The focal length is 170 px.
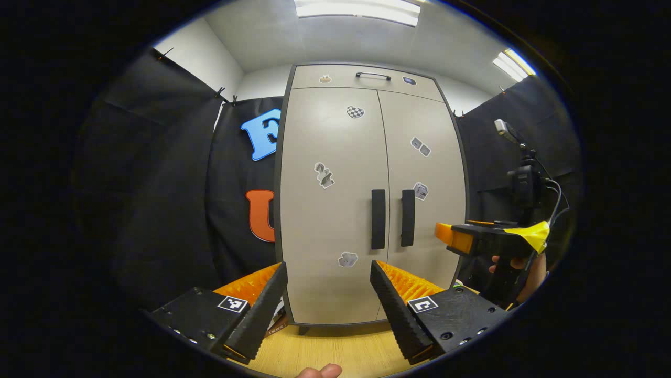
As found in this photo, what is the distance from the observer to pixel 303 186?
1.168 ft

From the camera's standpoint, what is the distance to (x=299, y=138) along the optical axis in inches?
14.37

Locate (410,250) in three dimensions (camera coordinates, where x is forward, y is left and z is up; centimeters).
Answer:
(35.2, -18.3, -16.1)

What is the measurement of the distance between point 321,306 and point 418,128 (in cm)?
59.0

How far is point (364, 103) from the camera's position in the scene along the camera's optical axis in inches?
15.14

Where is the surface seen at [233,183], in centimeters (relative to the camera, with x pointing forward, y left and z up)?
(78.5, 54.3, 4.9)

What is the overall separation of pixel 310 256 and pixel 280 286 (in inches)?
9.55

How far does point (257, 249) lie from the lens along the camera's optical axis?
76.7 centimetres

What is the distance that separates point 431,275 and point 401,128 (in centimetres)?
45.2

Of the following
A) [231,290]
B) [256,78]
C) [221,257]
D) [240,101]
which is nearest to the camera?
[231,290]

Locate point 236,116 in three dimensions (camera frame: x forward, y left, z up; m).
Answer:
(0.850, 0.629, 0.548)

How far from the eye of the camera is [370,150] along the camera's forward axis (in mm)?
370

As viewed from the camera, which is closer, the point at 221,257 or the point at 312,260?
the point at 312,260

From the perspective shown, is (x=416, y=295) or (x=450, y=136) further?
(x=450, y=136)

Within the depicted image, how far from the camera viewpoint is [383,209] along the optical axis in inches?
12.82

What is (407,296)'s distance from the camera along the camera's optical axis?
77mm

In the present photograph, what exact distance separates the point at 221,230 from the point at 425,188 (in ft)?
3.008

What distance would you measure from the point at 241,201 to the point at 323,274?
66.1 cm

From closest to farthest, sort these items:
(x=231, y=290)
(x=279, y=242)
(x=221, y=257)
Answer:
(x=231, y=290), (x=279, y=242), (x=221, y=257)

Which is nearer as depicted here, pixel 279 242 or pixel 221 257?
pixel 279 242

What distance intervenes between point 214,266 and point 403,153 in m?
1.012

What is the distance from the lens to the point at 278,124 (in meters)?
0.885

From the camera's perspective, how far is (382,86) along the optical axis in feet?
1.294
